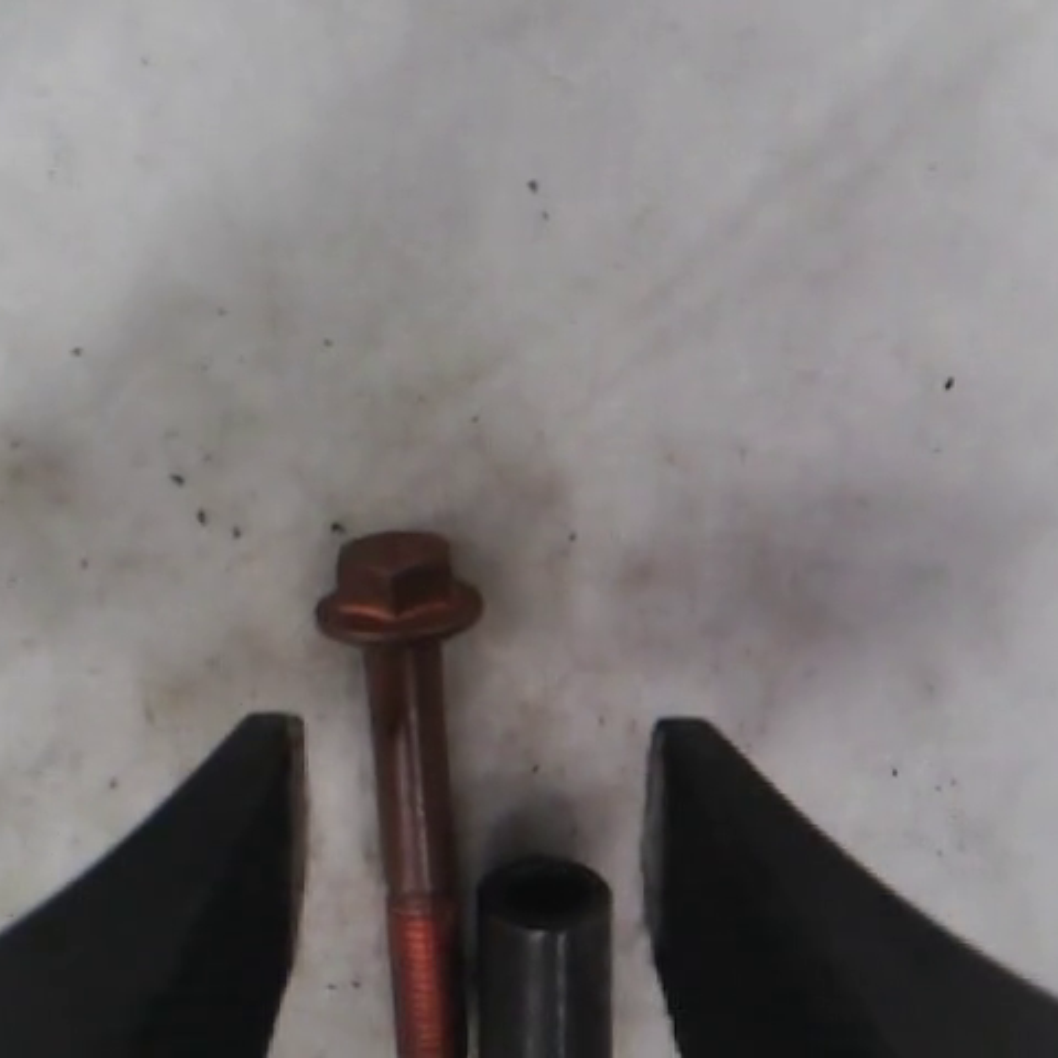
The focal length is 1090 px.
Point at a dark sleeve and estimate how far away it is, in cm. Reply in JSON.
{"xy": [543, 959], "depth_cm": 14.2}
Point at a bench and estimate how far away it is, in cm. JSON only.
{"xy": [785, 289], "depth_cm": 14.6}
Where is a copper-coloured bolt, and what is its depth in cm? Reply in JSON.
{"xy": [413, 730], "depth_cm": 14.0}
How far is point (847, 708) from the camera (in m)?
0.16
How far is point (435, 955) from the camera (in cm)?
14.8
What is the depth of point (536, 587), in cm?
14.9
